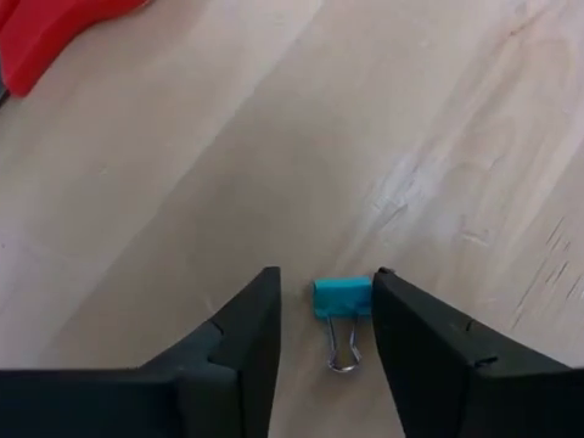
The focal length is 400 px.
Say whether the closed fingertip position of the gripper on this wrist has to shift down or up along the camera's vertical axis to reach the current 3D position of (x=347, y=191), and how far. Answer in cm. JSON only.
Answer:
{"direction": "up", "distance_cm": 2.8}

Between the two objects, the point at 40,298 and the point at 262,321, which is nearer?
the point at 262,321

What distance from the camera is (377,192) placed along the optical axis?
11.0 centimetres

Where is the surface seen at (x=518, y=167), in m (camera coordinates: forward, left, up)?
(0.113, -0.066, 0.015)

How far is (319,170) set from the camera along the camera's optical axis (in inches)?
4.31

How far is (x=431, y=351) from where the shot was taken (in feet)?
0.231

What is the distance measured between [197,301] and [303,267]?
29 millimetres

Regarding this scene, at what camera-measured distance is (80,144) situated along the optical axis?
0.107m

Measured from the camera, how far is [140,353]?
101 mm

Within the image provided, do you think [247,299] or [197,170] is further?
[197,170]

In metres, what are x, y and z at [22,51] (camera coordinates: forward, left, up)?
(0.107, 0.073, 0.046)

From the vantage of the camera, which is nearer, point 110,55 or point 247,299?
point 247,299

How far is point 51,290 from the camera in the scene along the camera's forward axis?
0.334ft

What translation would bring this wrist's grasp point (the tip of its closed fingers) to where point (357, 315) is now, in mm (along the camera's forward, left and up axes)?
(-4, -6, -6)

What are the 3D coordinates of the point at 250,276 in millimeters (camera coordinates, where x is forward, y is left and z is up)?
(105, 11, -15)

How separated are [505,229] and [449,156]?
2.6cm

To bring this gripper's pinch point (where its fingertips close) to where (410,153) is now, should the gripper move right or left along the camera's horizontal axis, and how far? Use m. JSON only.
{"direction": "right", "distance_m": 0.023}

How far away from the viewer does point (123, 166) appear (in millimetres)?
107

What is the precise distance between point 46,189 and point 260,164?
5.7 centimetres

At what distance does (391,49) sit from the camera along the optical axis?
0.378 ft

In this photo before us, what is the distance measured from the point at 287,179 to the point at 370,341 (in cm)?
4.9

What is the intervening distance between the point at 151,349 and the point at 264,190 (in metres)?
0.051

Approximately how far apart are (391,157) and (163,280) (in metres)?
0.071

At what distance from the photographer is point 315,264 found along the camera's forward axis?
4.19 inches

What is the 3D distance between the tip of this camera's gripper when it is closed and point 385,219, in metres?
0.025
